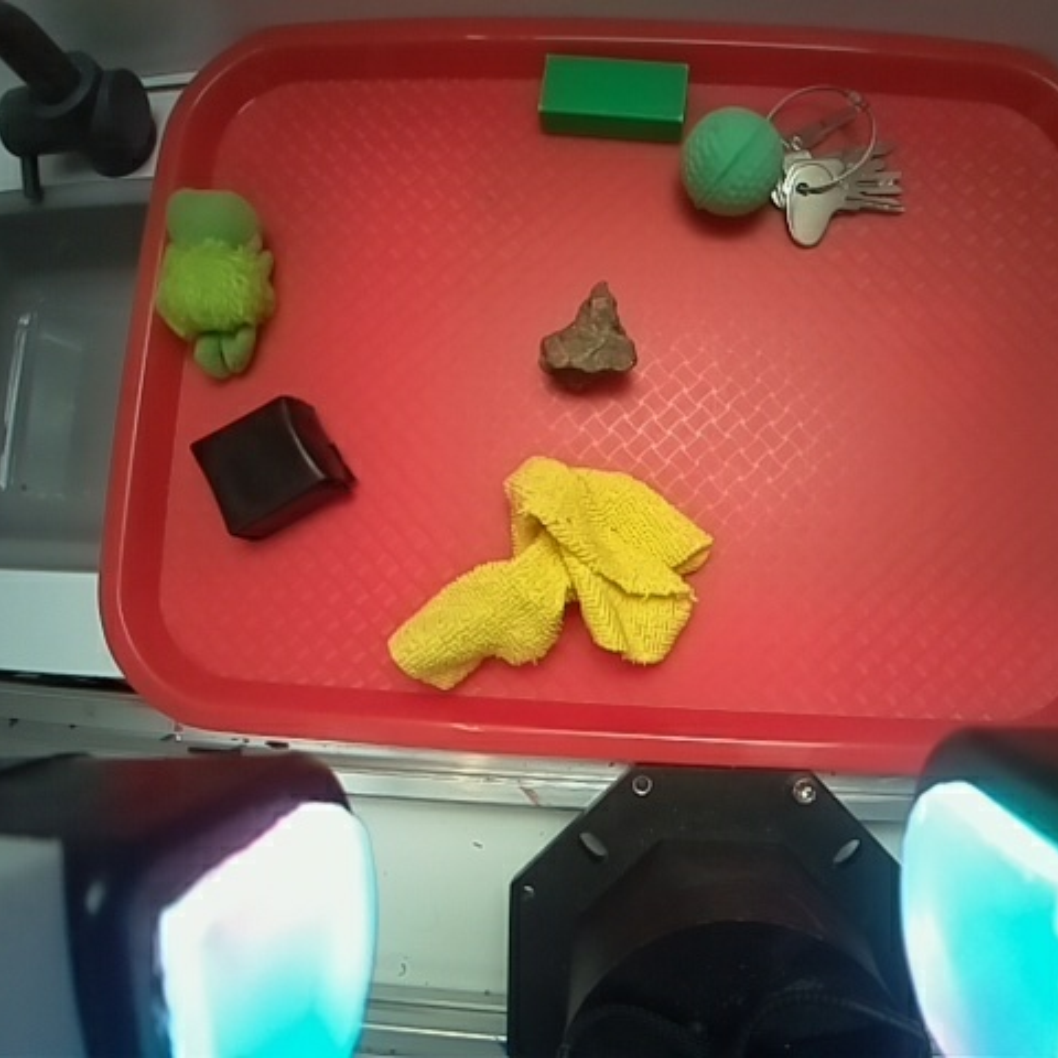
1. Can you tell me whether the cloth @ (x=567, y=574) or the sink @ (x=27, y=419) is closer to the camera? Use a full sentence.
Depth-wise, of the cloth @ (x=567, y=574) and the sink @ (x=27, y=419), the nearer is the cloth.
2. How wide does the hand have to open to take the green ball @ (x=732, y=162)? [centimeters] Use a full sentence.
To fit around the green ball @ (x=732, y=162), the fingers should spread 3.9 cm.
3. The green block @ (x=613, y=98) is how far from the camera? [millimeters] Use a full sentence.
From where the picture was taken, the green block @ (x=613, y=98) is about 297 mm away.
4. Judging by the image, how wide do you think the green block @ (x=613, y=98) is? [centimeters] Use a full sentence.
From the image, the width of the green block @ (x=613, y=98) is estimated at 3.3 cm.
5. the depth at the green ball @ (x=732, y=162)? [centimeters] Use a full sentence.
The camera is separated from the green ball @ (x=732, y=162) by 28.0 cm.
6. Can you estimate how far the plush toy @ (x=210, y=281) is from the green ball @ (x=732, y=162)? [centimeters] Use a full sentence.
A string stretched from the green ball @ (x=732, y=162) to the plush toy @ (x=210, y=281) would measure 21.1 cm.
